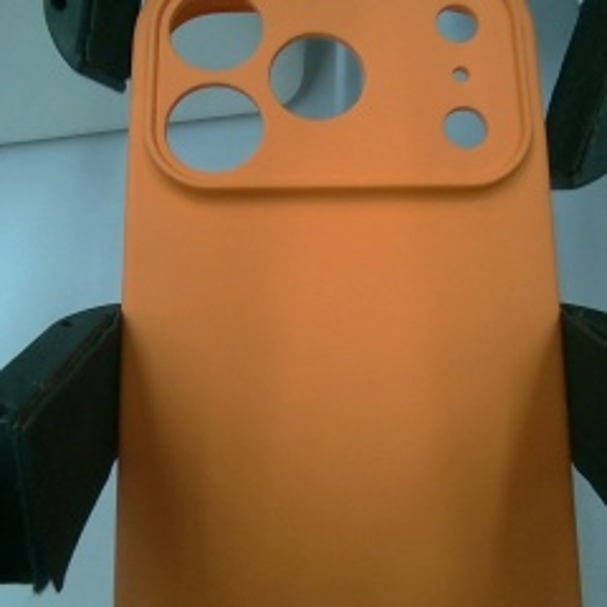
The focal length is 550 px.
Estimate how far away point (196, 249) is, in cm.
8.6
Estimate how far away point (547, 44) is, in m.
0.243
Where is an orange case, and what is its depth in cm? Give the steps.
Pixel: (345, 459)
Opposite edges: (125, 303), (557, 303)
Apparent span = 557 − 125 = 432 px
Real span ≈ 6.8 cm
Depth = focal length × real span / apparent span = 550 × 6.8 / 432 = 8.7 cm
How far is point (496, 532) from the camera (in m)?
0.081
